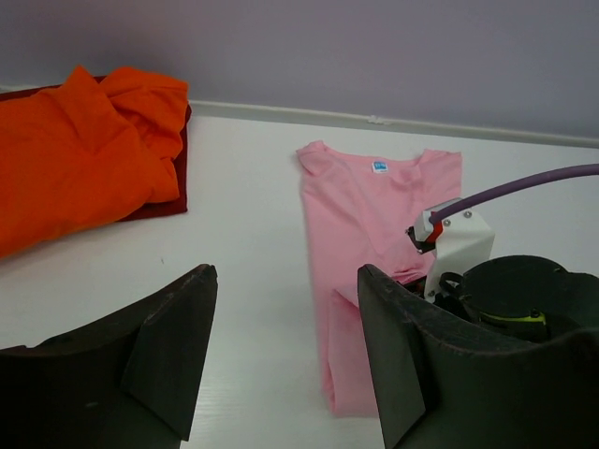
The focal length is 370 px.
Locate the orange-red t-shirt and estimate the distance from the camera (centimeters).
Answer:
(75, 149), 43.8 centimeters

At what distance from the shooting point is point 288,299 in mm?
441

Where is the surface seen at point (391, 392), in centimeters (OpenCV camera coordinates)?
(2.4, 4.4, 9.9)

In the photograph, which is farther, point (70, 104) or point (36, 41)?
point (36, 41)

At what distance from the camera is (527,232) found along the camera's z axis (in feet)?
1.829

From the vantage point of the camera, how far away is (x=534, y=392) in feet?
0.141

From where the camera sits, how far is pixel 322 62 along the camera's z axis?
0.533 meters

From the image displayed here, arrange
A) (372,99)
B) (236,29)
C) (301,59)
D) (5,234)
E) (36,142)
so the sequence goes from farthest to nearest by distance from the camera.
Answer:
(372,99)
(301,59)
(236,29)
(36,142)
(5,234)

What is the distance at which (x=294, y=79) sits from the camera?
1.825 ft

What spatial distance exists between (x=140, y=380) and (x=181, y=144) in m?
0.454

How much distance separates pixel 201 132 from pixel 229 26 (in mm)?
149

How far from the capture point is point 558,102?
24.68 inches

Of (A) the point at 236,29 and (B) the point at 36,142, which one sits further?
(A) the point at 236,29

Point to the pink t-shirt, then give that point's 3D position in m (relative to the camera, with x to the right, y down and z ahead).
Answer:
[366,215], at (0.091, -0.020, 0.519)

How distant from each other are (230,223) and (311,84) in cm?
25.7

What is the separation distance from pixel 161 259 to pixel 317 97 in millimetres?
350

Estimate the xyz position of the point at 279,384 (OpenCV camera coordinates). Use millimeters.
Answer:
(-25, 167, 393)

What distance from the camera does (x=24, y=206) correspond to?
0.385m

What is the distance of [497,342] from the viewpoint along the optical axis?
68mm
